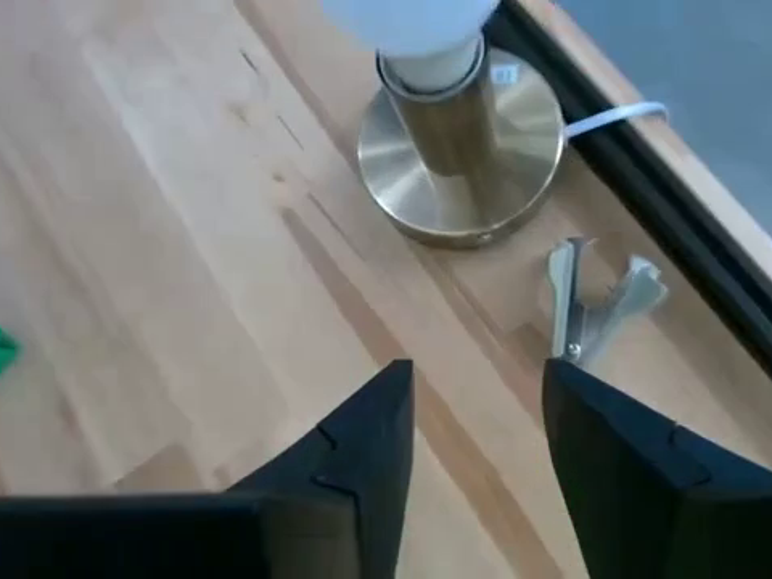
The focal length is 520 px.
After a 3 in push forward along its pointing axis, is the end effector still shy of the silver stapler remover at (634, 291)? yes
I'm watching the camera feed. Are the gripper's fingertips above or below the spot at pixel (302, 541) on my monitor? above
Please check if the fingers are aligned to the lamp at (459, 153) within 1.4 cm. no
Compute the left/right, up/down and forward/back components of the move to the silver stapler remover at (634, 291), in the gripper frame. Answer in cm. right 7.1 cm, then down 2.1 cm, then forward 10.6 cm
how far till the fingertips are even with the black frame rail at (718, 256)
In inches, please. 4.6 in
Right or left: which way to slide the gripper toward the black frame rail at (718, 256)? right
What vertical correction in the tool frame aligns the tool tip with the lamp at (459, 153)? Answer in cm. up 3.2 cm
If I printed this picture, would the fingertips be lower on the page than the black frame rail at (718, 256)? yes
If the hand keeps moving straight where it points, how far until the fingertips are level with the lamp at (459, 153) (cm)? 13.5 cm
